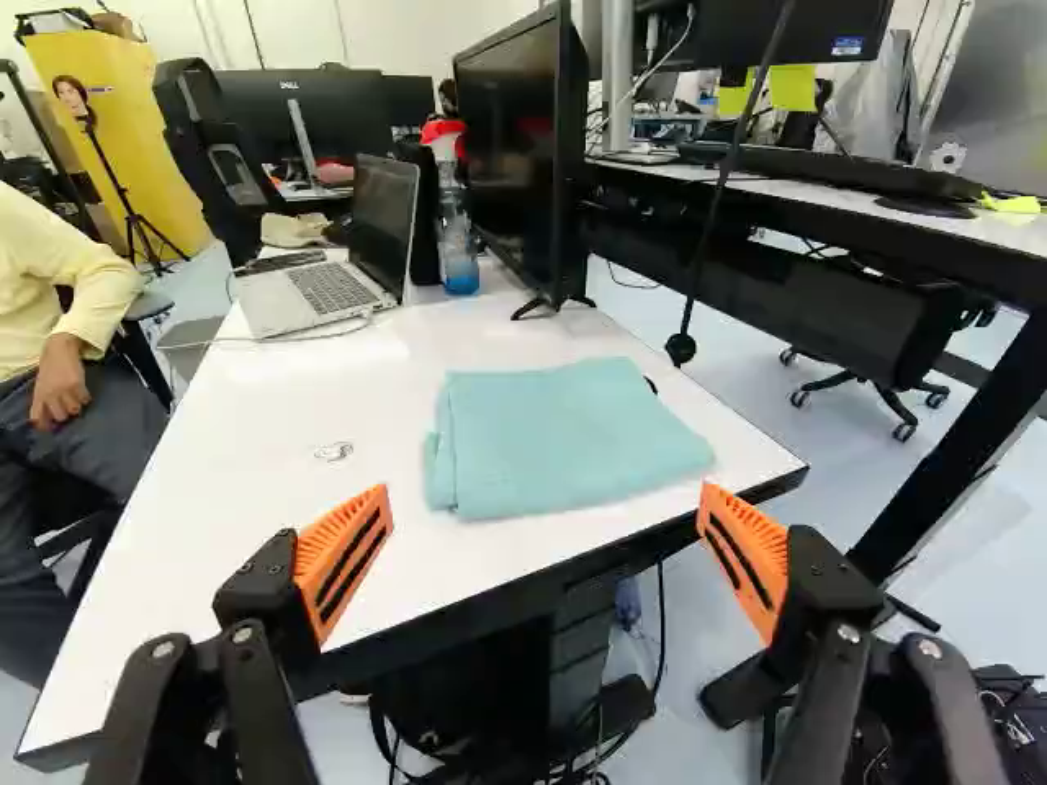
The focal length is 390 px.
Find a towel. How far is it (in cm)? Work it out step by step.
Pixel: (565, 427)
Edges: (424, 449), (688, 426)
Size in pixels = √((688 − 424)² + (449 − 426)²) = 265 px
Real size ≈ 27.1 cm
Depth = focal length × real size ÷ size in pixels = 390 × 27.1 ÷ 265 = 39.9 cm
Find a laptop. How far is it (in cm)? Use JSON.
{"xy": [334, 272], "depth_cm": 80.7}
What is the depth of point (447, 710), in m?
0.731
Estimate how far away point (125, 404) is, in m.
0.753
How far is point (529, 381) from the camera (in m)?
0.476
